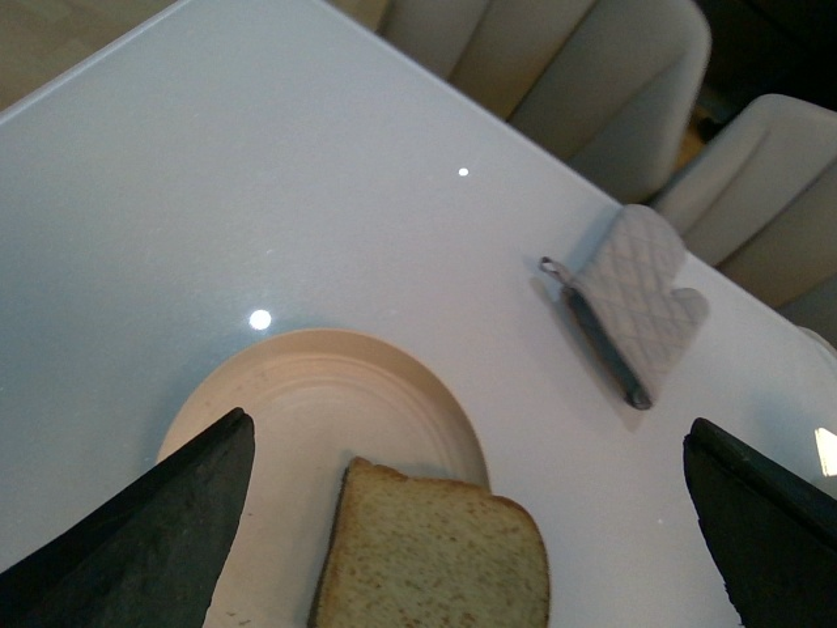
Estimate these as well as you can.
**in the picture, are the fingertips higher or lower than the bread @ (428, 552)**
In the picture, the fingertips appear higher than the bread @ (428, 552).

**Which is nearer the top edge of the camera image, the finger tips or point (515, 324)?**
Point (515, 324) is closer to the top edge than the finger tips.

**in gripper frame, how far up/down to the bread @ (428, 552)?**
It's 20.7 cm down in the gripper's frame.

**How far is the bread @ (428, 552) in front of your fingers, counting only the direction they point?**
The bread @ (428, 552): 12.3 cm.

